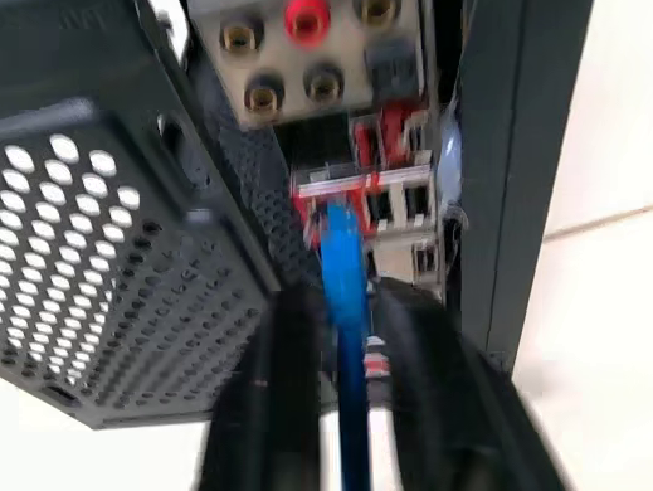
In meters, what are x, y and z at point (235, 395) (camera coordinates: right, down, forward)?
(-0.012, 0.020, 0.066)

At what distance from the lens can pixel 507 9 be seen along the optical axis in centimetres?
8.1

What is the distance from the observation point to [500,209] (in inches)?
4.78

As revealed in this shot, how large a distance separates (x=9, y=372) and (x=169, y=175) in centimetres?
12.1

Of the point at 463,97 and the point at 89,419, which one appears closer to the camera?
the point at 463,97

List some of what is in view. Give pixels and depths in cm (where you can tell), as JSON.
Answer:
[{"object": "port", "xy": [332, 195], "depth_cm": 11.6}, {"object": "blue ethernet cable", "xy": [341, 327]}]

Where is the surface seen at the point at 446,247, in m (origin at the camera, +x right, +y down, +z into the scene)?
(0.033, 0.001, 0.138)

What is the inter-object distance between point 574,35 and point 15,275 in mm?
137

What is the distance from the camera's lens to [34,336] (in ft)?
0.501

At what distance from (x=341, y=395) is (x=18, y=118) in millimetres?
79

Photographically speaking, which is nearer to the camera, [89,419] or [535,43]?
[535,43]

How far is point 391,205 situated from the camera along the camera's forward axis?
0.120 m

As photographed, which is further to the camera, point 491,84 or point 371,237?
point 371,237

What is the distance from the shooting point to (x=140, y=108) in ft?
0.293

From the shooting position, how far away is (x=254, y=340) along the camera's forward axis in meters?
0.075

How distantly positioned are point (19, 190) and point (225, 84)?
5.2 centimetres

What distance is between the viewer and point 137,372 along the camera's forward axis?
176mm

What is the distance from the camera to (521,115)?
9.9cm
